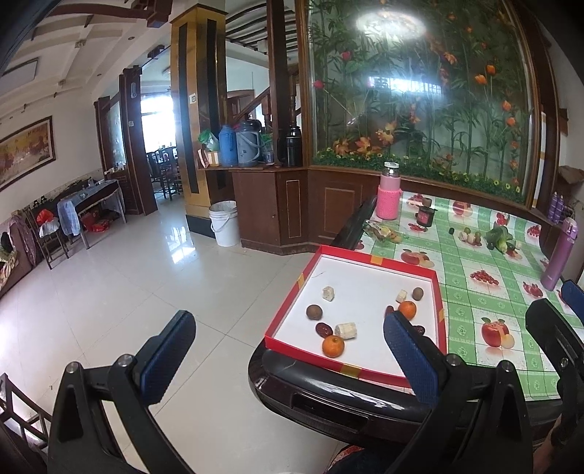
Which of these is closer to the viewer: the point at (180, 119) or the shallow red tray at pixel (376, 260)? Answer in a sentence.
I'd say the shallow red tray at pixel (376, 260).

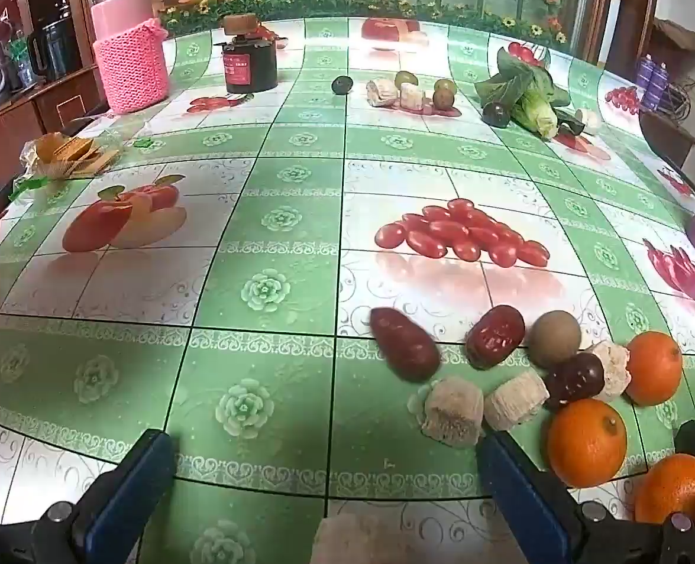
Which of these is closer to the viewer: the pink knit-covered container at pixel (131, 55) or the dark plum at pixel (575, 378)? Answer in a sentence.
I'd say the dark plum.

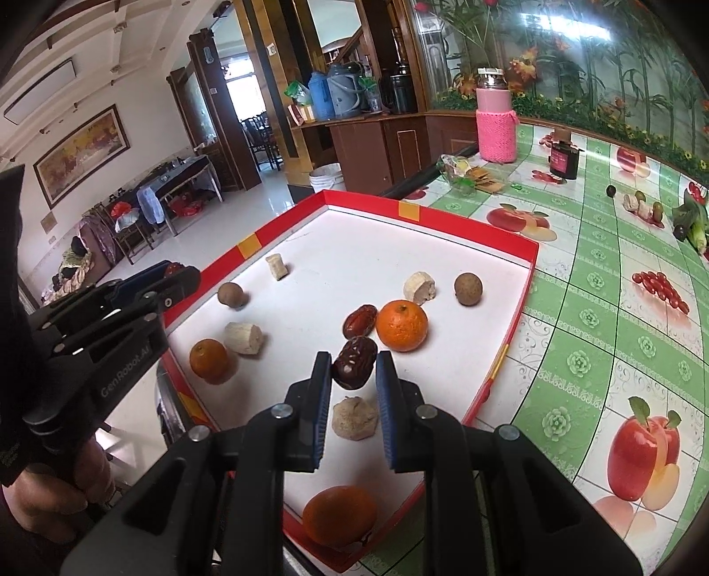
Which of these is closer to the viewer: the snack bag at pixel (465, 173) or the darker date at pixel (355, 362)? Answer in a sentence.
I'd say the darker date.

